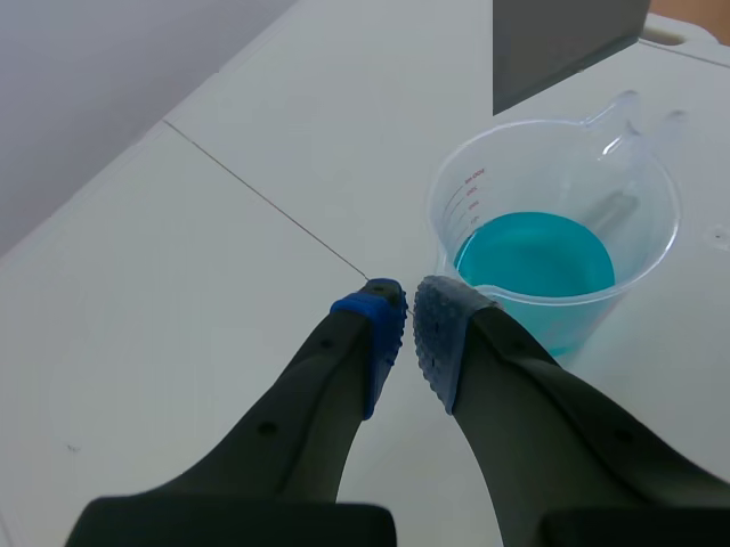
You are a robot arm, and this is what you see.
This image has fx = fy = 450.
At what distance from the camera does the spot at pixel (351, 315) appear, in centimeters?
10.1
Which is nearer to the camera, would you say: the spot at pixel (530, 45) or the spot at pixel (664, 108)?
spot at pixel (664, 108)
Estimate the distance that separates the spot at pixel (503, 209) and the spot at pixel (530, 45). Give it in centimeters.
18.6
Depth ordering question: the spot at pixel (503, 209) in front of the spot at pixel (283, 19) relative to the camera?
Yes.
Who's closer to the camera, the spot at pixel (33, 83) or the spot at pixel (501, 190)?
spot at pixel (501, 190)
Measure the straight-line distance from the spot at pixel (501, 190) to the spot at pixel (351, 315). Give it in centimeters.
16.4
